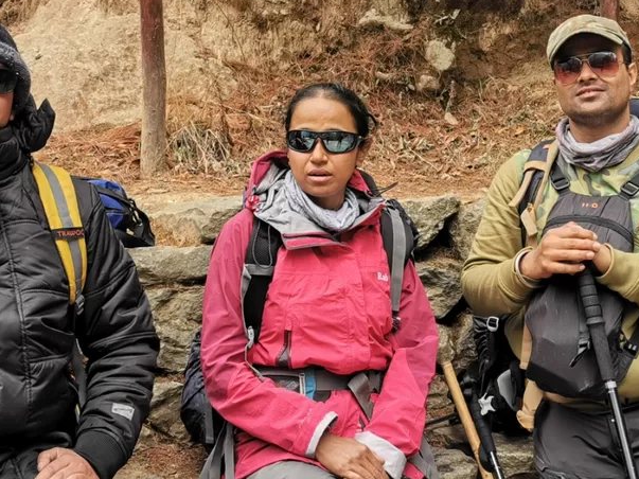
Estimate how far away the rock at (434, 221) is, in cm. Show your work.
Edges: (400, 202), (460, 202)
Actual size: about 28.0 cm
Apparent size = 460 - 400 = 60 px
Focal length: about 920 px
Depth = focal length * actual size / apparent size = 920 * 28.0 / 60 = 429.3 cm
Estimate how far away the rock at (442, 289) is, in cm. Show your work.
Edges: (422, 260), (444, 317)
Actual size: about 28.2 cm
Apparent size = sqrt((444 - 422)^2 + (317 - 260)^2) = 61 px
Depth = focal length * actual size / apparent size = 920 * 28.2 / 61 = 425.3 cm
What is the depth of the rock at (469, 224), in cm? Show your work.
Edges: (483, 197), (461, 259)
Actual size: about 31.8 cm
Apparent size = sqrt((483 - 461)^2 + (259 - 197)^2) = 66 px
Depth = focal length * actual size / apparent size = 920 * 31.8 / 66 = 443.3 cm
